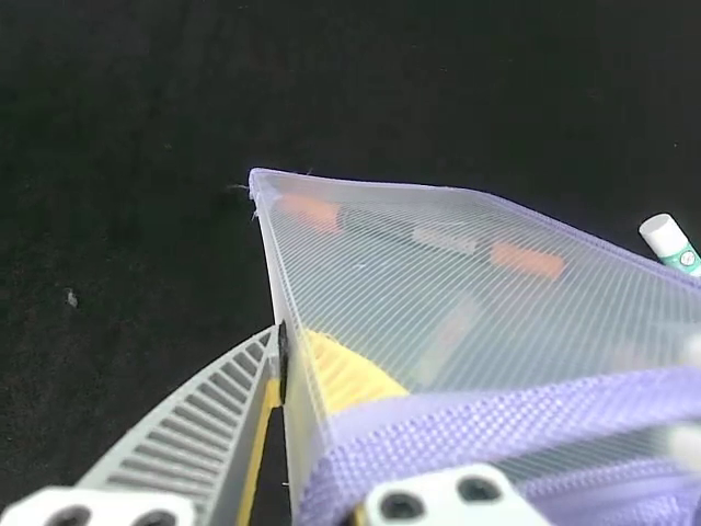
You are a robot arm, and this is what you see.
**Question:** Need the farther of point <470, 313> and point <457, 181> from the camera.
**Answer:** Point <457, 181>.

**Question:** Point <560, 76> and point <349, 322>: which one is nearer to the camera?
**Answer:** Point <349, 322>.

**Question:** What distance separates point <286, 241> from the camera?
**Answer:** 9.1 inches.

